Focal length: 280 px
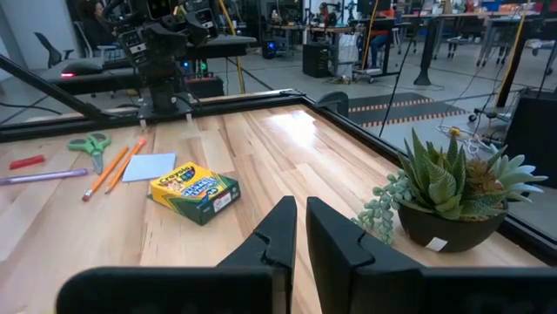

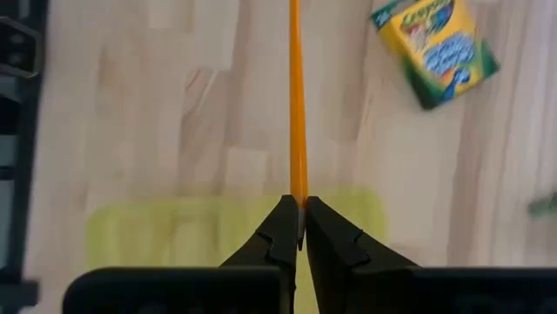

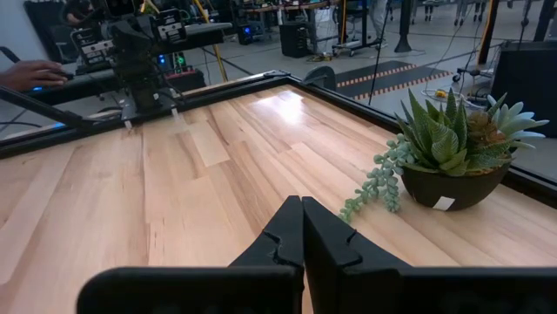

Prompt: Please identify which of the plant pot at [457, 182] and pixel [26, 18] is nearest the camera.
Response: plant pot at [457, 182]

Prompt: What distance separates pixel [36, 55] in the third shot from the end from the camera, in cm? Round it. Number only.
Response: 507

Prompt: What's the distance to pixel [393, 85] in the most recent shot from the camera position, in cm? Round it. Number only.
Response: 334

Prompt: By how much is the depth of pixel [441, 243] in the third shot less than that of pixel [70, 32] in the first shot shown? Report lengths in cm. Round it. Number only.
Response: 480

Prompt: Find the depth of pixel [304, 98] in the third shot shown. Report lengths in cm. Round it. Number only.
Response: 67

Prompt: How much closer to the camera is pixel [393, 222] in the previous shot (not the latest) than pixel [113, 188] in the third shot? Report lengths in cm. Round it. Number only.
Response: 12

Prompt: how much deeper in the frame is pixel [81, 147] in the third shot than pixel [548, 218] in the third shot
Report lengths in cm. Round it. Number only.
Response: 31

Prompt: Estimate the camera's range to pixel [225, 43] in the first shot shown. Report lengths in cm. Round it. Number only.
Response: 112

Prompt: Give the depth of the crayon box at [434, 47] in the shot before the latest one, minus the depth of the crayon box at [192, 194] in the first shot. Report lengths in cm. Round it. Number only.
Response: -9

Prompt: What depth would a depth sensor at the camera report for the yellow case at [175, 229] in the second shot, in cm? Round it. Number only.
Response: 29

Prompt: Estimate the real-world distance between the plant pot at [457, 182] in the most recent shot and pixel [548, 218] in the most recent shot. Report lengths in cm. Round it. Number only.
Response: 11

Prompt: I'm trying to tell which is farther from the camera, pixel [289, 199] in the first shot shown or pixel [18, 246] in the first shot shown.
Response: pixel [18, 246] in the first shot shown

